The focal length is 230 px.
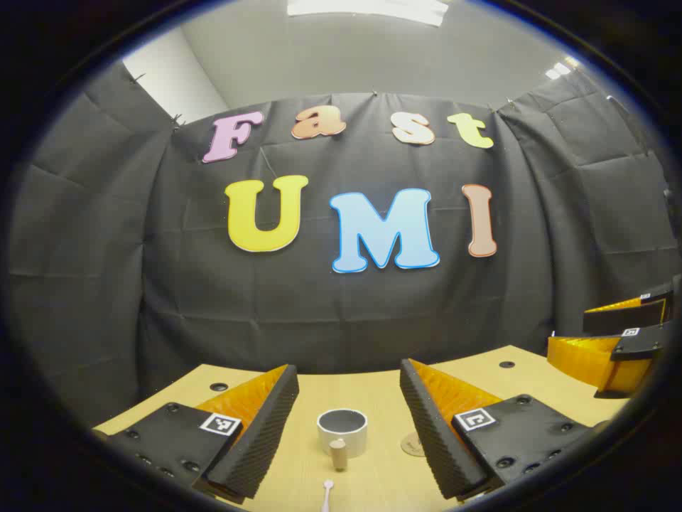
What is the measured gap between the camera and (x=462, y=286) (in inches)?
29.21

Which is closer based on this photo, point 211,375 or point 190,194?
point 211,375

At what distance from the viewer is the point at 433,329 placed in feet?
2.397

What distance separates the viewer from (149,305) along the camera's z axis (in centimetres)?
71.7

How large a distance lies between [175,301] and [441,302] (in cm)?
102.8

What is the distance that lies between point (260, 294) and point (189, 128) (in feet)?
3.457

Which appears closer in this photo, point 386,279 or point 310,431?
point 310,431

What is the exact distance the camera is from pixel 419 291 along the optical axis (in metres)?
0.743

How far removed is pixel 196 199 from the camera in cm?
77.0

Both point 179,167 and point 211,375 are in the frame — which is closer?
point 211,375

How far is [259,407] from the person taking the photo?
7.9 centimetres

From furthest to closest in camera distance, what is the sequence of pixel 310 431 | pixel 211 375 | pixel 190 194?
pixel 190 194, pixel 211 375, pixel 310 431

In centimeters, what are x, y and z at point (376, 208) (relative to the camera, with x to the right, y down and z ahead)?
(12.6, -18.9, 77.6)

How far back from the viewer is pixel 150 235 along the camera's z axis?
74.9cm

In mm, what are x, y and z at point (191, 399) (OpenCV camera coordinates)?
(-398, 426, 384)

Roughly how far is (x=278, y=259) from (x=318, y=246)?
146 millimetres

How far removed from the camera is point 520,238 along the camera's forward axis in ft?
2.365

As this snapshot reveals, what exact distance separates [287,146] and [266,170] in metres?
0.140

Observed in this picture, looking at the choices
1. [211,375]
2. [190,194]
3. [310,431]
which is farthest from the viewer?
[190,194]

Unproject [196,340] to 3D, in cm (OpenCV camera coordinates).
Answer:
(-57.7, 37.9, 71.3)

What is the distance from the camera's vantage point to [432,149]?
2.593 ft

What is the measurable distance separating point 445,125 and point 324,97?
0.580 m

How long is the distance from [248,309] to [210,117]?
108.2cm
